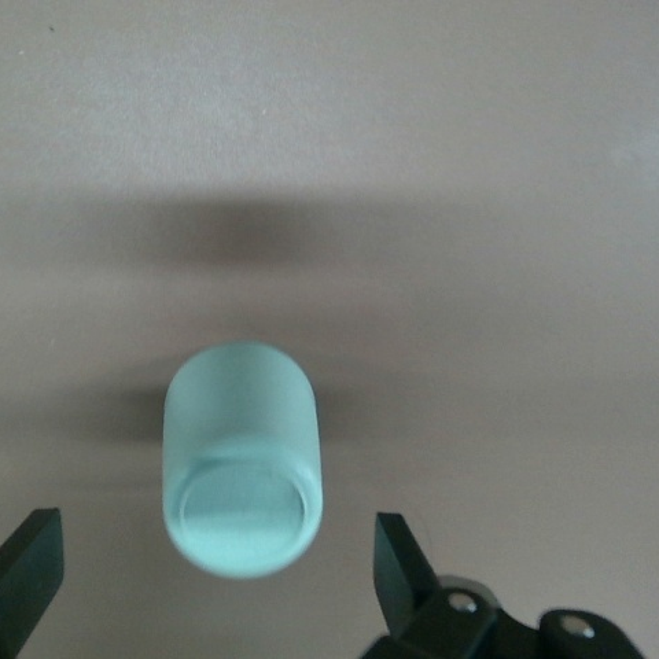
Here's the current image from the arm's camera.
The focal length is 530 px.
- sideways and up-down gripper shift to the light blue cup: Right 1 cm / up 2 cm
